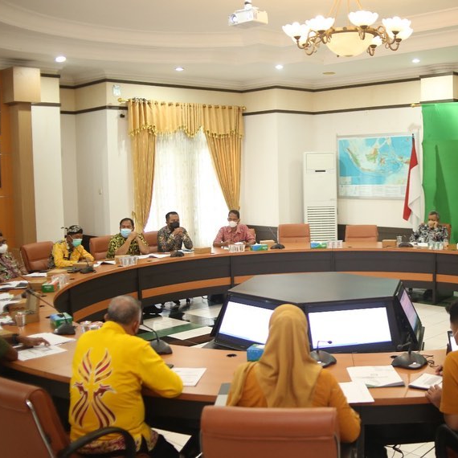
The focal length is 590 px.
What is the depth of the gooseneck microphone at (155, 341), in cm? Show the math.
Opposite edges: (140, 324), (170, 354)
Physical span across the view ≈ 24.3 cm
Span in the image = √((170 - 140)² + (354 - 324)²) = 42 px
Distance = focal length · physical span / span in the image = 590 · 24.3 / 42 = 341.4 cm
